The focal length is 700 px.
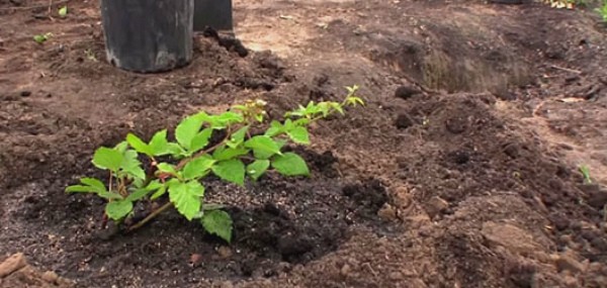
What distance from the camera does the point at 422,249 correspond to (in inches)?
86.8

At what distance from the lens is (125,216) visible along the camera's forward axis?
86.6 inches

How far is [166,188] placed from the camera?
206 centimetres

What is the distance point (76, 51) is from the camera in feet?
12.2

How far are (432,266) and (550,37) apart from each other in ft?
11.9

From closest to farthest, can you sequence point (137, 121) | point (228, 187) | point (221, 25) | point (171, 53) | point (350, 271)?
point (350, 271), point (228, 187), point (137, 121), point (171, 53), point (221, 25)

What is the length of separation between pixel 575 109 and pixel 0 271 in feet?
10.5

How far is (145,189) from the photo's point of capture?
206 cm

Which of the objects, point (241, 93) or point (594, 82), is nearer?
point (241, 93)

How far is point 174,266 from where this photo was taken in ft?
6.77

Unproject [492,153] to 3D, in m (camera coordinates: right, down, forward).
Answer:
(0.79, 0.04, 2.96)

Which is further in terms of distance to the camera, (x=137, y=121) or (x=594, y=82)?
(x=594, y=82)

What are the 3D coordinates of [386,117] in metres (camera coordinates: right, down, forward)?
(0.40, -0.13, 3.35)

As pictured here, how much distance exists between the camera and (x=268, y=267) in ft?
6.85

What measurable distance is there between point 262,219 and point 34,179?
91cm

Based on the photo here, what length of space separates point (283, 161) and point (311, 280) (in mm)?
386

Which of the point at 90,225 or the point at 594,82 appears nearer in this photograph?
the point at 90,225

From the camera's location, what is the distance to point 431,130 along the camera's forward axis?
3227 mm

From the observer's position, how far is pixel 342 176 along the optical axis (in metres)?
2.71

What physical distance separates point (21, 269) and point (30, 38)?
2.52m

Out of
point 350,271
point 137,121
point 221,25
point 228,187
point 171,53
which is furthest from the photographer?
point 221,25

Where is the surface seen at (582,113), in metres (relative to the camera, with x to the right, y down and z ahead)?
(1.55, -0.17, 3.90)

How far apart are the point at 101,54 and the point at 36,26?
1.00 m
